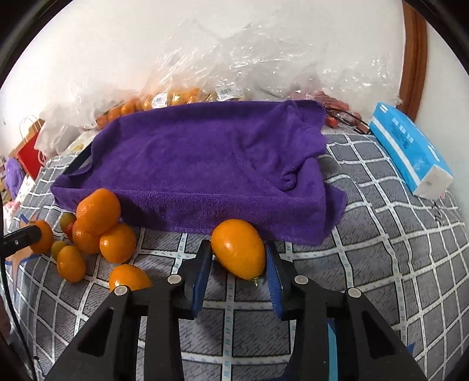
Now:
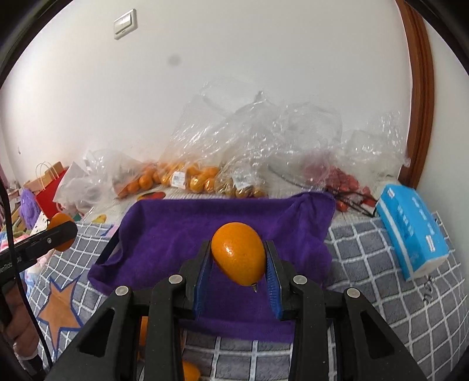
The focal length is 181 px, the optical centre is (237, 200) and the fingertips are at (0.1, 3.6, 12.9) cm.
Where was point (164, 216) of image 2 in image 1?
[141, 128]
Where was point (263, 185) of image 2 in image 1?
[248, 95]
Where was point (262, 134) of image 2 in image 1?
[249, 47]
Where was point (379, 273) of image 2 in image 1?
[383, 178]
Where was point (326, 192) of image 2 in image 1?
[315, 101]
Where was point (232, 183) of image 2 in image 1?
[215, 96]
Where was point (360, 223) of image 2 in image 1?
[354, 135]
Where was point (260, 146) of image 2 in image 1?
[246, 59]
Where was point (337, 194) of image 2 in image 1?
[326, 109]
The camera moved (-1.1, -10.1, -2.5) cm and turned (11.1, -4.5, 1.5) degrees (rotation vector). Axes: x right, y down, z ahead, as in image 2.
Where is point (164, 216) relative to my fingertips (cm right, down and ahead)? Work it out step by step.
Match in image 1: (141, 128)
Lens distortion: too large to triangulate
Depth ~ 33.3 cm
Right of the camera ~ -14.3 cm
Down from the camera ~ 3.2 cm
From the fingertips = (right, down, depth) - fingertips = (-14.3, 3.2, 33.3) - (0.1, 3.6, 12.9) = (-14.4, -0.4, 20.4) cm
If I closed now, would that point be between the fingertips? no
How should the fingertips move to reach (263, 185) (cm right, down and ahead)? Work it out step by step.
Match in image 1: (248, 95)
Lens distortion: too large to triangulate
Depth ~ 35.0 cm
Right of the camera = (x - centre x) * depth / focal length = (263 - 237) * 35.0 / 181 = 5.0 cm
Down from the camera = (y - centre y) * depth / focal length = (185 - 200) * 35.0 / 181 = -2.9 cm
From the fingertips = (right, down, depth) - fingertips = (5.0, -2.9, 35.0) - (0.1, 3.6, 12.9) = (4.9, -6.5, 22.1) cm
If I closed now, would that point be between the fingertips? no
